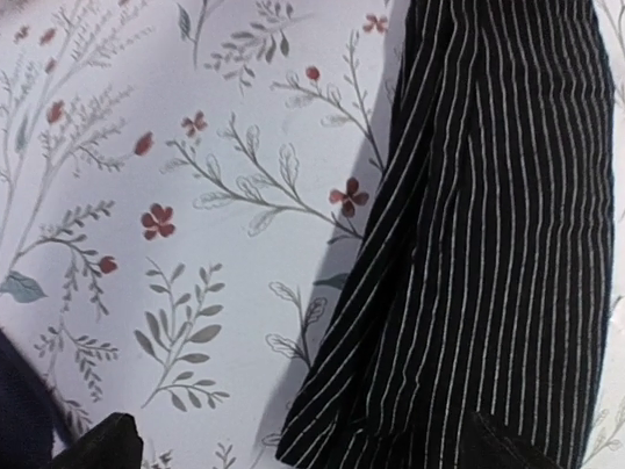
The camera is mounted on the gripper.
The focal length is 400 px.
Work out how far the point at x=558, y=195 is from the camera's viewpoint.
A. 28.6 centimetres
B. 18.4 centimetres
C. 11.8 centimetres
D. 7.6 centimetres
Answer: C
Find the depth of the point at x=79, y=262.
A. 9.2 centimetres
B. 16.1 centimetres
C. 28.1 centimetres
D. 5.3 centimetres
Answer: B
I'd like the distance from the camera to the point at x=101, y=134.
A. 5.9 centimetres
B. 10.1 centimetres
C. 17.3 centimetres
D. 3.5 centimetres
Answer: C
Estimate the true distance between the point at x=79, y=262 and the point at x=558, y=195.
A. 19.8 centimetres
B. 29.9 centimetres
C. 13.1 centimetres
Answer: A
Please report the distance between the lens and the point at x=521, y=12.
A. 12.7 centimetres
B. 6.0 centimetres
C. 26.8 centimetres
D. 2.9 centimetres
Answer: A
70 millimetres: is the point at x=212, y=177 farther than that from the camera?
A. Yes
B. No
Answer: A
